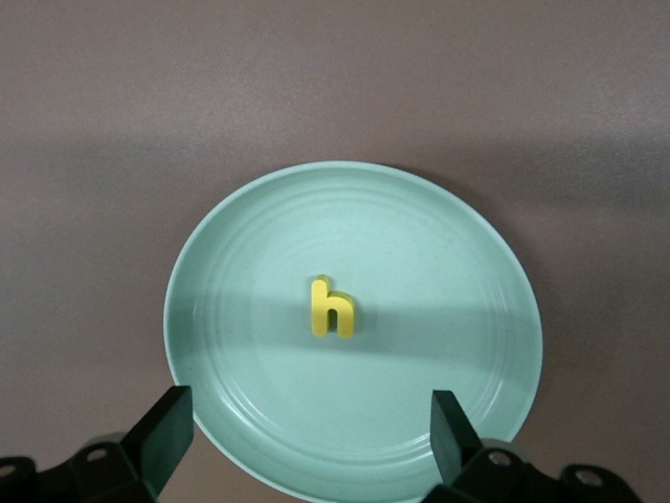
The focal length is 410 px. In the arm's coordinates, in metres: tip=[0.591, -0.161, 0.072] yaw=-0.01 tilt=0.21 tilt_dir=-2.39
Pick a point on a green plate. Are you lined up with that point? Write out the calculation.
Green plate: at (460, 272)
Spot straight below the gripper: (339, 334)
Gap right in the picture ≈ 0.066 m
Gap up in the picture ≈ 0.039 m
Picture right, in the arm's axes = (cos(yaw), sin(yaw)) = (cos(-0.01), sin(-0.01)) = (1.000, -0.010)
Picture up, in the arm's axes = (-sin(yaw), cos(yaw)) = (0.010, 1.000)
Move = gap right · picture right + gap up · picture up = 0.066 · (1.000, -0.010) + 0.039 · (0.010, 1.000) = (0.066, 0.038) m
Goal = tip + move = (0.591, -0.161) + (0.066, 0.038) = (0.657, -0.123) m
Length of the move = √(0.066² + 0.038²) = 0.076 m
Lined up (within 0.02 m)? 0.076 ≥ 0.02, so no
